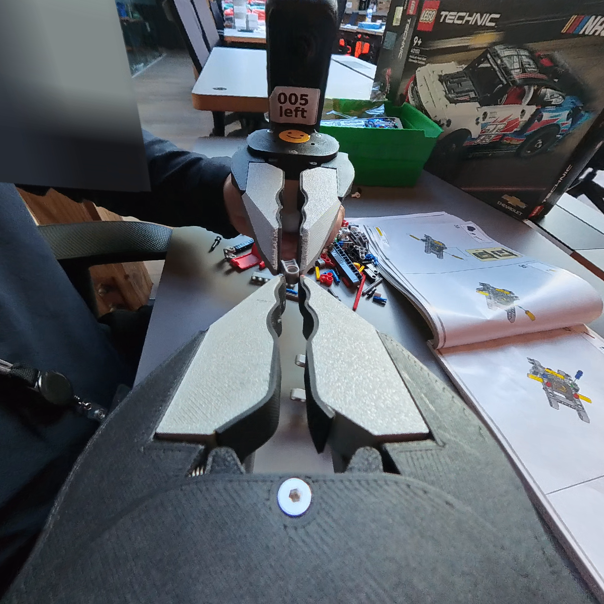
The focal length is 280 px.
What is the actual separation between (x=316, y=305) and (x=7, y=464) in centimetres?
24.1

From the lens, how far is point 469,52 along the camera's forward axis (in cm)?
49.2

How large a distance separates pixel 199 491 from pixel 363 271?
0.336m

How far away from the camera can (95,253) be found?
37.1 centimetres

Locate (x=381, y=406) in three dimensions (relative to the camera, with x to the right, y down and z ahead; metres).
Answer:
(0.020, 0.027, 0.071)

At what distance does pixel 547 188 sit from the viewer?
448mm

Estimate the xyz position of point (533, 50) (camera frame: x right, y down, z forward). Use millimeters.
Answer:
(336, -364, 419)

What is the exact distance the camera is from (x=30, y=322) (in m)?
0.222

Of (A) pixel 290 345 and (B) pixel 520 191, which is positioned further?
(B) pixel 520 191

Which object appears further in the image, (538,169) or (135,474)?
(538,169)

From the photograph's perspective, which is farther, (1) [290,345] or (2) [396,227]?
(2) [396,227]

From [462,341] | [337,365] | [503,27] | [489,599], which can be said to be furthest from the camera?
[503,27]

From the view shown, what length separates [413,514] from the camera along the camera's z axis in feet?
0.156

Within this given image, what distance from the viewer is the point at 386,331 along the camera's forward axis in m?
0.301

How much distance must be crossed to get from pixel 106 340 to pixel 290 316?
0.691 feet

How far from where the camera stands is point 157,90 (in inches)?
154.51

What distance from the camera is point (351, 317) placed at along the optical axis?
104 mm

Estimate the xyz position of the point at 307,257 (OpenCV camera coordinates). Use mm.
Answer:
(3, -24, 154)

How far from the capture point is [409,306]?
331mm

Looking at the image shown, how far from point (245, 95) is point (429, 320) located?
0.687m

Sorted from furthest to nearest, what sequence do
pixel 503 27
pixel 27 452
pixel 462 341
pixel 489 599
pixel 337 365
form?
1. pixel 503 27
2. pixel 462 341
3. pixel 27 452
4. pixel 337 365
5. pixel 489 599

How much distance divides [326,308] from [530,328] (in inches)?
11.51

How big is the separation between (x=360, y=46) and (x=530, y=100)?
5.206 meters
